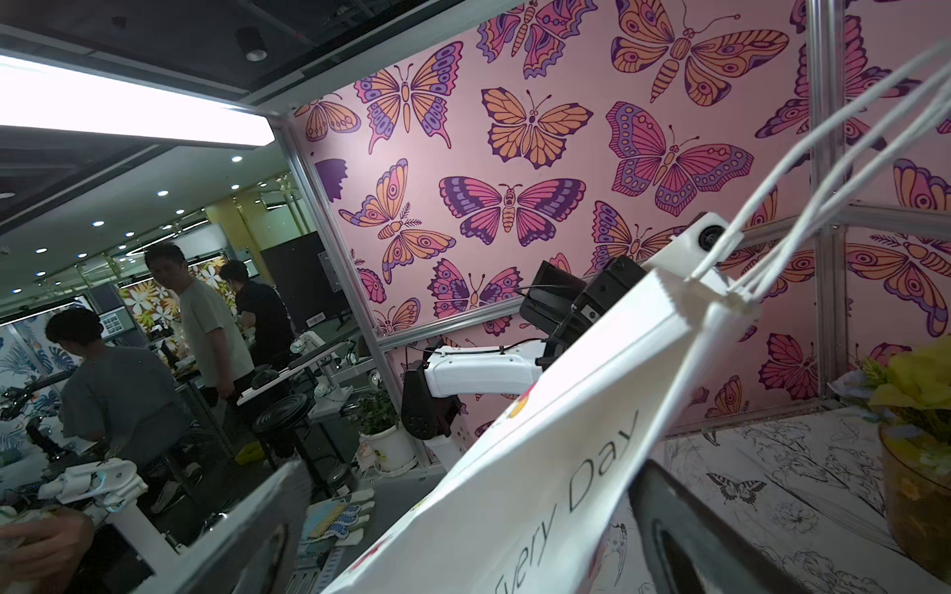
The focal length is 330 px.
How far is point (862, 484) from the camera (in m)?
0.58
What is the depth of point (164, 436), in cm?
209.2
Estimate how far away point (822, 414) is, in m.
0.71
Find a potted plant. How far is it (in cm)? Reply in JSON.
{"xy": [381, 429], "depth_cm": 97.5}
